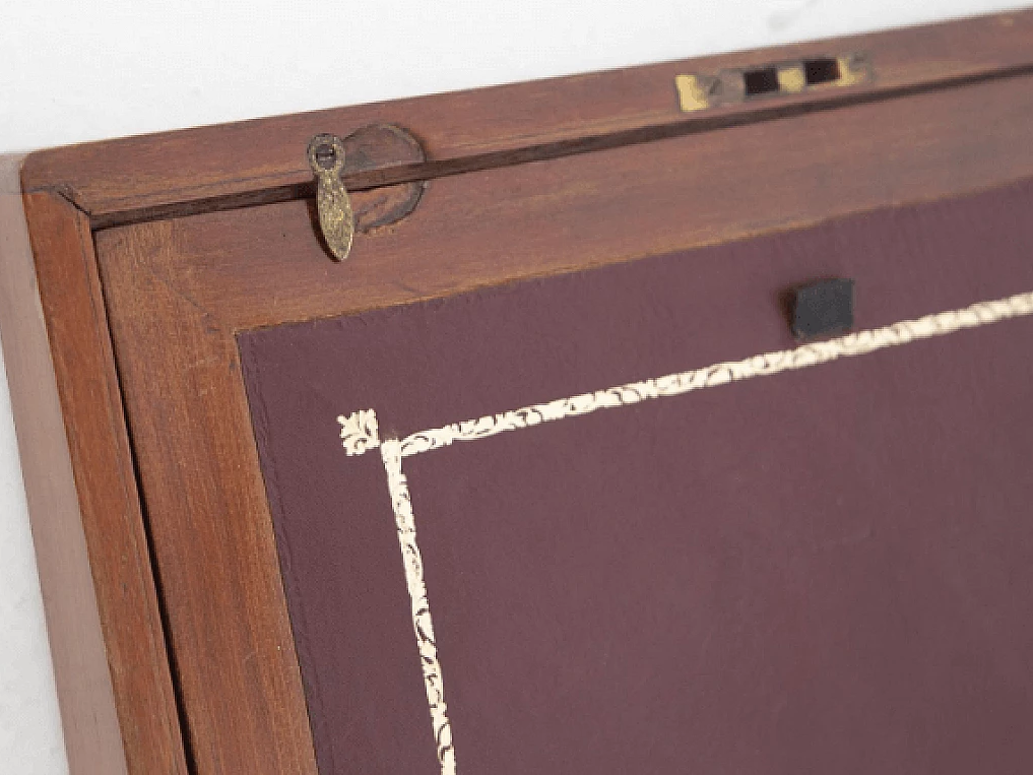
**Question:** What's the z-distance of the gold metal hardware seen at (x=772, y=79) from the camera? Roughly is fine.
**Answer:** The gold metal hardware seen at (x=772, y=79) has a depth from the camera of 39 centimeters.

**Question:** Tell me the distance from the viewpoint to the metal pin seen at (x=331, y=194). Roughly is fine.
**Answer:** Measured from the camera, the metal pin seen at (x=331, y=194) is 36 centimeters away.

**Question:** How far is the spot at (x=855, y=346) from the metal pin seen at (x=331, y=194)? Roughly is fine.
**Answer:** Between the spot at (x=855, y=346) and the metal pin seen at (x=331, y=194), the distance is 12 centimeters.

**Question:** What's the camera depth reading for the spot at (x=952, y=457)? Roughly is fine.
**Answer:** The distance between the lens and the spot at (x=952, y=457) is 40 centimeters.

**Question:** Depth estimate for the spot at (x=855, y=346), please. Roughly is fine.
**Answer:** The distance from the camera to the spot at (x=855, y=346) is 40 centimeters.

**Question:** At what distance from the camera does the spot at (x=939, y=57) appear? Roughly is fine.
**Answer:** The range from the camera to the spot at (x=939, y=57) is 40 centimeters.

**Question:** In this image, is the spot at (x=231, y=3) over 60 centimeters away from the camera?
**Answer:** no

